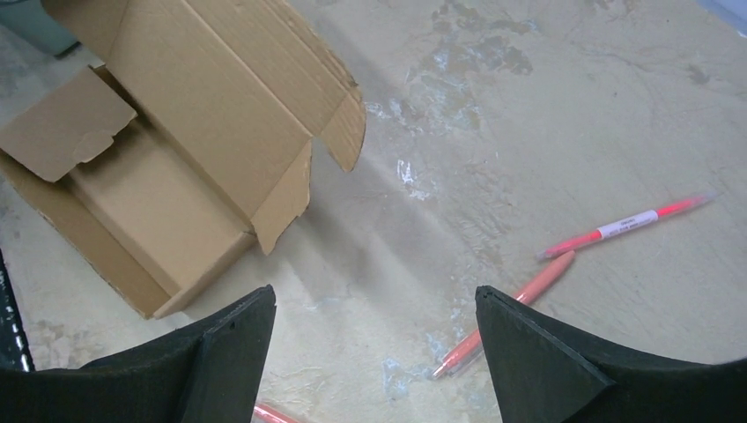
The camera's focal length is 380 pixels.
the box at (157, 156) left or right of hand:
left
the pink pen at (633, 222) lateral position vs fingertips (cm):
20.5 right
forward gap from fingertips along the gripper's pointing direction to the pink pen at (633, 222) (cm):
12.2
